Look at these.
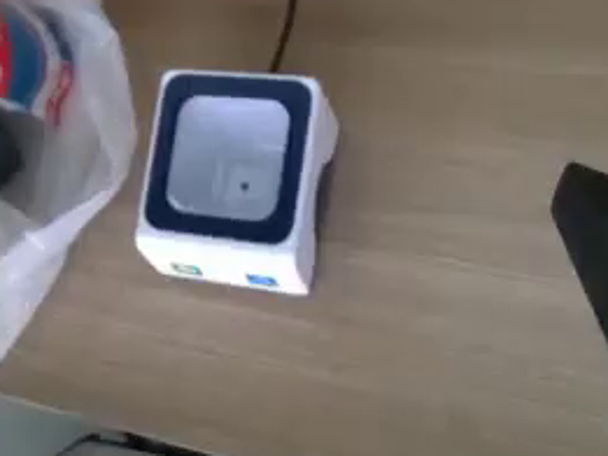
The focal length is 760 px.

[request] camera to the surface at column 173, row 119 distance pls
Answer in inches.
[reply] 16.4 inches
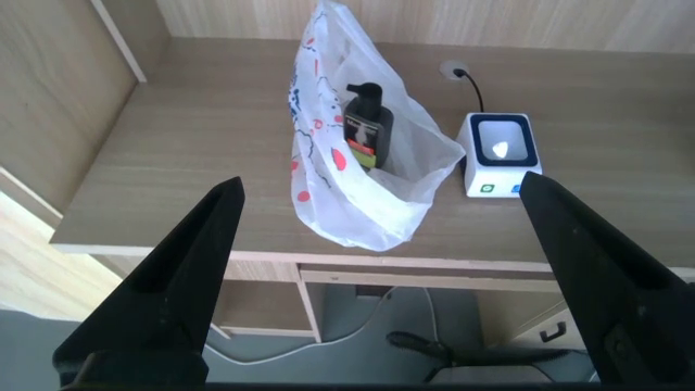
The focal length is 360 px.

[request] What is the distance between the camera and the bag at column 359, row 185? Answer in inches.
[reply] 16.1 inches
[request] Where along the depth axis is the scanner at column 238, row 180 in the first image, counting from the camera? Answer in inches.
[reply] 16.1 inches
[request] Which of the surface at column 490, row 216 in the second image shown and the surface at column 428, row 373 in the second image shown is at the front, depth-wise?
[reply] the surface at column 490, row 216 in the second image shown
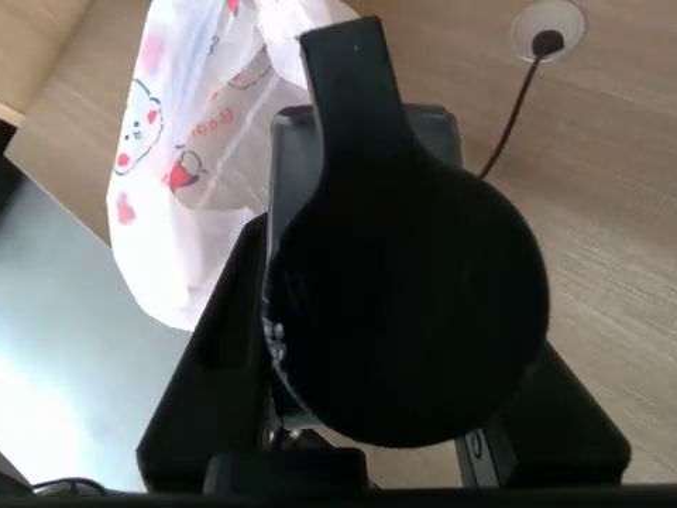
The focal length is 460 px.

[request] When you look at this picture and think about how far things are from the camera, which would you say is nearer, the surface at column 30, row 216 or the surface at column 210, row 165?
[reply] the surface at column 210, row 165
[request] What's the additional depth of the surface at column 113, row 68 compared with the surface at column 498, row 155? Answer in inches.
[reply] 7.3 inches
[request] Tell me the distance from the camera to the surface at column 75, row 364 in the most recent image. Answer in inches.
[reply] 53.1 inches
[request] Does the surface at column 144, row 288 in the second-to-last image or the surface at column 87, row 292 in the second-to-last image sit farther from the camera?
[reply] the surface at column 87, row 292 in the second-to-last image
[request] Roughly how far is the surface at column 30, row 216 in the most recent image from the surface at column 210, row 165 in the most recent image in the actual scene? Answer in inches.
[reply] 56.4 inches
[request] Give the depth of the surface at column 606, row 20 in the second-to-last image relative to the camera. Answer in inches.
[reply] 25.6 inches
